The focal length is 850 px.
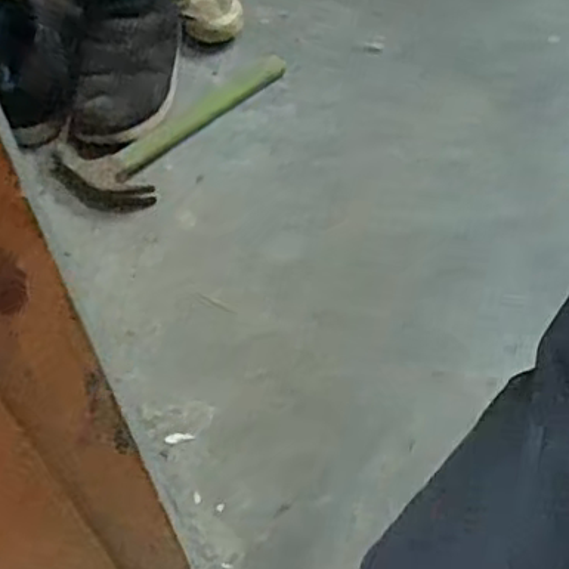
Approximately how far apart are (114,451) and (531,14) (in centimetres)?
100.2

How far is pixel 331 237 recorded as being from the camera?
0.947 m

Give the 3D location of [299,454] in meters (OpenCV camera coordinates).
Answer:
(0.014, 0.157, 0.788)

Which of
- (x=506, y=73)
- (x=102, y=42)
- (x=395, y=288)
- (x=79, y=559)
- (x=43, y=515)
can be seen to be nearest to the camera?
(x=43, y=515)

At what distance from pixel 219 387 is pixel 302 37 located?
1.826ft

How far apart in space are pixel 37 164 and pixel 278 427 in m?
0.428

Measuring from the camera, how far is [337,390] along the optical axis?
32.78 inches

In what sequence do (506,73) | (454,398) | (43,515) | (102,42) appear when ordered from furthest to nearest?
(506,73) → (102,42) → (454,398) → (43,515)

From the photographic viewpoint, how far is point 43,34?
0.977 metres

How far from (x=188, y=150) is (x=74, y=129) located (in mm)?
129

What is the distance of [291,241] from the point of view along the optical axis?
0.944 metres

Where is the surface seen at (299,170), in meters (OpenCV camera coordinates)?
(0.018, -0.133, 1.003)

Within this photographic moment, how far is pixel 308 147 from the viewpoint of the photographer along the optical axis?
3.349 ft

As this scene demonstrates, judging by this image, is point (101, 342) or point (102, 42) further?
point (102, 42)

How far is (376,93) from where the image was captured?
43.23 inches

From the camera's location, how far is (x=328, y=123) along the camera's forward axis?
105.2 cm

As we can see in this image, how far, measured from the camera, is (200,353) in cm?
86.1

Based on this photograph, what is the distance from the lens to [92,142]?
1.008 meters

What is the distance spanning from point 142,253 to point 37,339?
0.622 m

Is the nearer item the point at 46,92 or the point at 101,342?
the point at 101,342

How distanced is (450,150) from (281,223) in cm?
23.2

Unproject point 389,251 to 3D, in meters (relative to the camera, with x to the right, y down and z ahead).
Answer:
(0.116, -0.036, 0.935)
